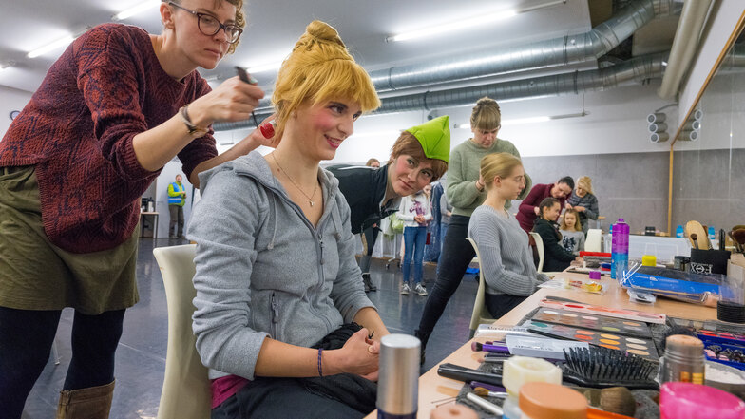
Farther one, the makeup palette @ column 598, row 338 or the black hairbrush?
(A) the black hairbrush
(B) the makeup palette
B
